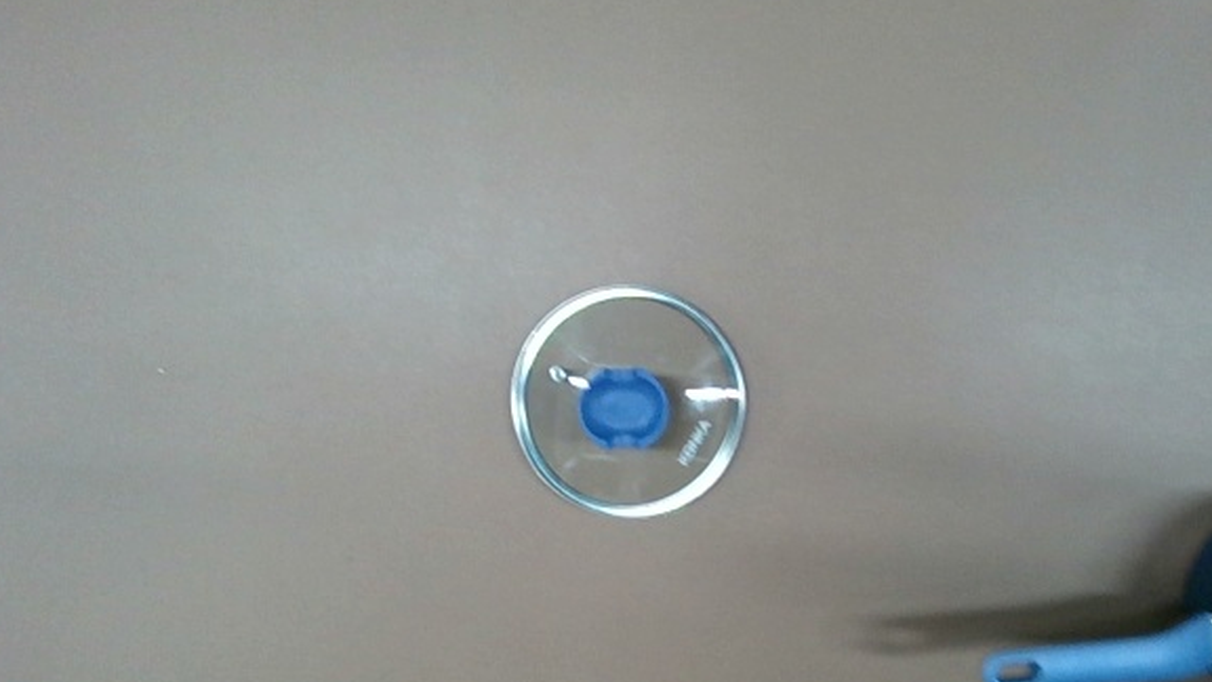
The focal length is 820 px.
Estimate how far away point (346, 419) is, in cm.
62.6
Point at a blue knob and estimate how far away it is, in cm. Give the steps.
Pixel: (625, 403)
Edges: (579, 408), (668, 408)
Size in the image = 668 − 579 = 89 px
Real size ≈ 6.1 cm
Distance = focal length × real size ÷ size in the image = 820 × 6.1 ÷ 89 = 56.2 cm
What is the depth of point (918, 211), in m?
0.583
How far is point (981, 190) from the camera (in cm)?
57.9
